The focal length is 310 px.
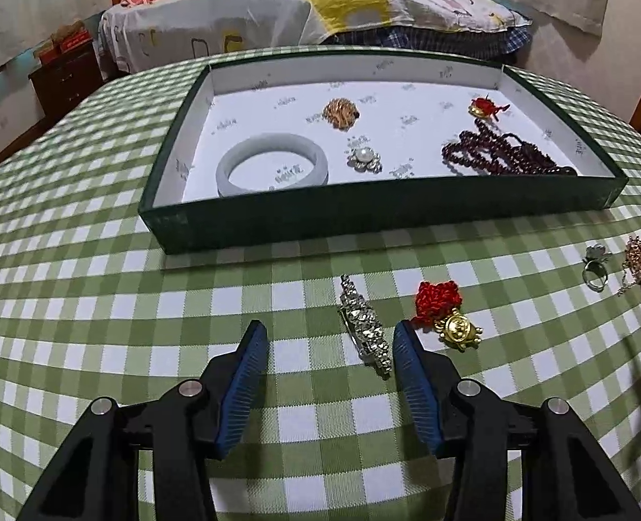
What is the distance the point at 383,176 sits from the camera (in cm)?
19.0

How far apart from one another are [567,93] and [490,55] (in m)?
0.854

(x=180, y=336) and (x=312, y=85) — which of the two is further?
(x=312, y=85)

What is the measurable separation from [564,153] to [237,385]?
0.319 meters

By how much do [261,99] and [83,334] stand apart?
0.784ft

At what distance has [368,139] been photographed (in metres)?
0.216

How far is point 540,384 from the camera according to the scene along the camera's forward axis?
11.0 cm

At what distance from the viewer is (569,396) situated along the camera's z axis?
10.4 cm

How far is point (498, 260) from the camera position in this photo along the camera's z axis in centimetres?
15.2

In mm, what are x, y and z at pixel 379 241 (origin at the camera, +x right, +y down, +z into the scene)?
(31, -10, 161)

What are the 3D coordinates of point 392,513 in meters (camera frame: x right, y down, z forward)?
(0.025, 0.094, 0.086)

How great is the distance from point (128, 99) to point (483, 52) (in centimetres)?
119.8

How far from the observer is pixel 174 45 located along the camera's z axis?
73.6cm

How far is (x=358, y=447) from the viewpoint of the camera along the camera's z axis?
10.3cm

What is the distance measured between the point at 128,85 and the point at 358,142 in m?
0.435

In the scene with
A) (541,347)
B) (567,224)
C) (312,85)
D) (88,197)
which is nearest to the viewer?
(541,347)

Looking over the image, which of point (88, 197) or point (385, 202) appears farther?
point (88, 197)

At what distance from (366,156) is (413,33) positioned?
645mm

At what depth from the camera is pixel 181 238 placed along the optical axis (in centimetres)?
14.7

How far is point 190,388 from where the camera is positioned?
69 millimetres

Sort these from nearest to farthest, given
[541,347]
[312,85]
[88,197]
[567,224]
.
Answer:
1. [541,347]
2. [567,224]
3. [88,197]
4. [312,85]

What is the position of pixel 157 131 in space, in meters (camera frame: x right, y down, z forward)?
(-0.149, -0.116, 0.241)
